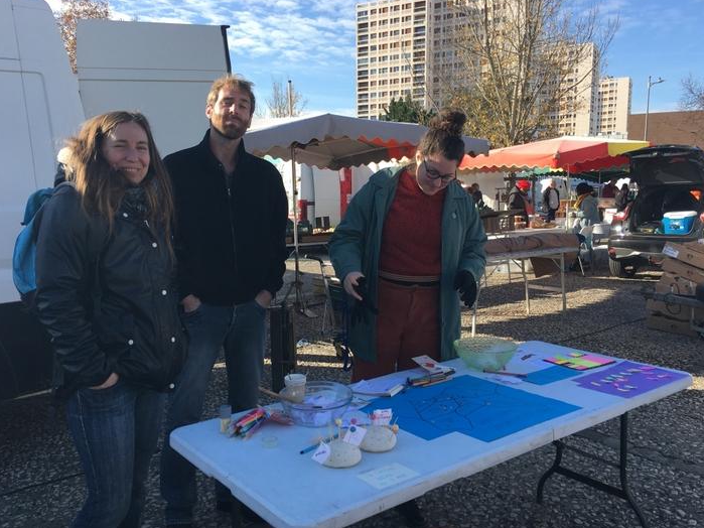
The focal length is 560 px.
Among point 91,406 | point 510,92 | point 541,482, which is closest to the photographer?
point 91,406

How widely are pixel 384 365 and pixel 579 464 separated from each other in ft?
4.58

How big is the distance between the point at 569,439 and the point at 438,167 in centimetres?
212

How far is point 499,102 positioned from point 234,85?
16.2 meters

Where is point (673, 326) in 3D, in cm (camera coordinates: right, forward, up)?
(344, 593, -67)

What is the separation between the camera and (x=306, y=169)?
16594 mm

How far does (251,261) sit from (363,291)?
0.51 metres

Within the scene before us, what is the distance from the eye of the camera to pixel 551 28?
54.6 feet

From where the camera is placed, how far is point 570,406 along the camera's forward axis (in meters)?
1.91

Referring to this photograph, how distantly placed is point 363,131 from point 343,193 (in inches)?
461

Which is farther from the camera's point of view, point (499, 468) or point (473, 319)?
point (473, 319)

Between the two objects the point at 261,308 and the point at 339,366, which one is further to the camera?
the point at 339,366

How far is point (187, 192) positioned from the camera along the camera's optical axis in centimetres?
228

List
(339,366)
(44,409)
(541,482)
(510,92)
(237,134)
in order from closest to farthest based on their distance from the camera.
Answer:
(237,134), (541,482), (44,409), (339,366), (510,92)

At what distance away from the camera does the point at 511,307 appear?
7465 mm

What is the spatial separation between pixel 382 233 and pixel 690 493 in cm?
208

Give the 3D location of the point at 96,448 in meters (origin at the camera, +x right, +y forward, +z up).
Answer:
(-0.79, 1.72, -0.57)

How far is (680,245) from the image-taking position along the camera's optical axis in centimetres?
640

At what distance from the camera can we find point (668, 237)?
836 centimetres

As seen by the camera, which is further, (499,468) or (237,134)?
(499,468)

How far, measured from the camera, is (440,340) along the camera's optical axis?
267 cm

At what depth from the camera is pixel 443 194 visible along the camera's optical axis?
2.64m

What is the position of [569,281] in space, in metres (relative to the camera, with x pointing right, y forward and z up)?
(3.69, 9.42, -0.30)
